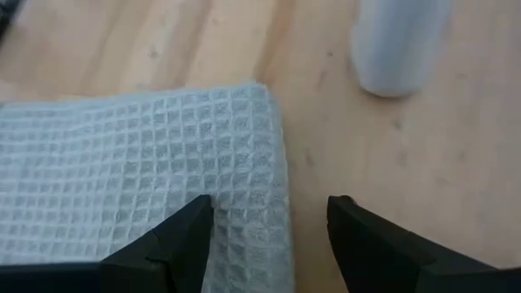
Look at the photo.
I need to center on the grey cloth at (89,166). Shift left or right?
left
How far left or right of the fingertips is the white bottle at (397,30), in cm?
right 4.1 centimeters
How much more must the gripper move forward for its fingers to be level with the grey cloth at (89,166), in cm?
3.1 centimeters
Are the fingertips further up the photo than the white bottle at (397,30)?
no
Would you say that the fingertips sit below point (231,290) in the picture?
no
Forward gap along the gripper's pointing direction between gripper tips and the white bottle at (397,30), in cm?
0.7 centimeters
